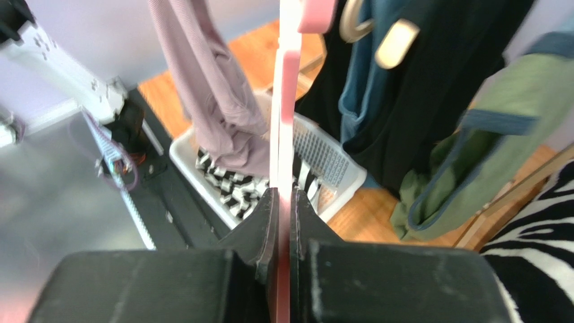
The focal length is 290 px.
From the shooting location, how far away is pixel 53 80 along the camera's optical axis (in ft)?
1.68

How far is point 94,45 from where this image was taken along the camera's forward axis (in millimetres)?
799

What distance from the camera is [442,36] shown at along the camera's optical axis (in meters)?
0.29

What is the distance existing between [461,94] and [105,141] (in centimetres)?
82.0

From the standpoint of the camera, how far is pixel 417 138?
16.75 inches

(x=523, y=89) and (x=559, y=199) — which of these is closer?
(x=523, y=89)

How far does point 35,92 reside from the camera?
77.8cm

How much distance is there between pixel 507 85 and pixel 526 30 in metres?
0.56

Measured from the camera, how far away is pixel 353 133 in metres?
0.48

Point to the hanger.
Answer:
[285, 101]

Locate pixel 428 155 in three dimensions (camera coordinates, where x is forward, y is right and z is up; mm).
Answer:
(551, 278, 9)

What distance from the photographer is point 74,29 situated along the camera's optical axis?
749 mm

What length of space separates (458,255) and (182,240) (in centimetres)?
63.6

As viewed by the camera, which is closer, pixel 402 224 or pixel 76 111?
pixel 402 224

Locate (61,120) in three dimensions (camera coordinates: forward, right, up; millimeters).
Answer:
(813, -632, 113)

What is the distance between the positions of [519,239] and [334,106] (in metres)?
0.37

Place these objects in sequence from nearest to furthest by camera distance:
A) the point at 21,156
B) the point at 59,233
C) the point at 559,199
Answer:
the point at 559,199
the point at 59,233
the point at 21,156

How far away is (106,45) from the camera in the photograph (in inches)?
32.17
